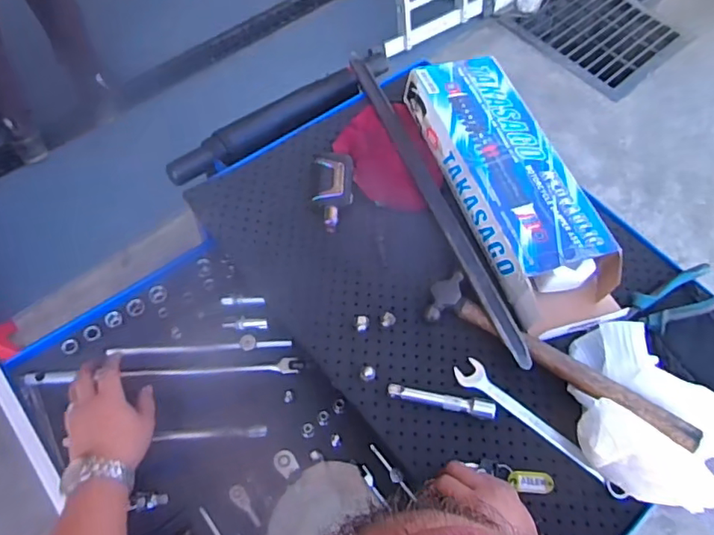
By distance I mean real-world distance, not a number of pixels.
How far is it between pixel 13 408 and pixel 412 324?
498mm

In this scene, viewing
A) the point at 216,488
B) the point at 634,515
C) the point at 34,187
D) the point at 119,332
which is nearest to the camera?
the point at 634,515

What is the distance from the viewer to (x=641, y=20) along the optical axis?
2451mm

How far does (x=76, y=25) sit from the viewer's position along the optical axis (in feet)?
6.000

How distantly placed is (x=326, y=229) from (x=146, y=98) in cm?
161.9

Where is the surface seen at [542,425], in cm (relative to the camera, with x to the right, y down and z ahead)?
(21.6, 18.3, 66.3)

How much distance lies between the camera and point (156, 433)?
2.328 ft

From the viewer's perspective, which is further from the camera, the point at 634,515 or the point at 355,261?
the point at 355,261

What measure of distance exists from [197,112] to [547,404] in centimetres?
187.0

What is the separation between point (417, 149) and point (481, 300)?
10.17 inches

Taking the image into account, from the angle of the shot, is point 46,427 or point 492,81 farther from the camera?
point 492,81

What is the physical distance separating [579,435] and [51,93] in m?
1.909

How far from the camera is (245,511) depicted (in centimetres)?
68.8

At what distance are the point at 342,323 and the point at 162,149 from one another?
1.668 m

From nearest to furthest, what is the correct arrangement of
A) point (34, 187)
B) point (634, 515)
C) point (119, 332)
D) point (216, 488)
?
point (634, 515), point (216, 488), point (119, 332), point (34, 187)

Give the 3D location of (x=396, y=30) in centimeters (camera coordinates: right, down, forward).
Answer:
(16.0, -96.8, 233.1)

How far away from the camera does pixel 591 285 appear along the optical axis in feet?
2.412

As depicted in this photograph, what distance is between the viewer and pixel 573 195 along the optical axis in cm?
74.4

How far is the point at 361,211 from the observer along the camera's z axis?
0.785 meters

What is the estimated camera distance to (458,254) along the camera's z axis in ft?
2.429

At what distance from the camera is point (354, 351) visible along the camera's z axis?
0.699 metres

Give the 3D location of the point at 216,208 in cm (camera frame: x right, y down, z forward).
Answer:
(-19.0, -8.0, 77.7)

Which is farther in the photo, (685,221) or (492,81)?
(685,221)
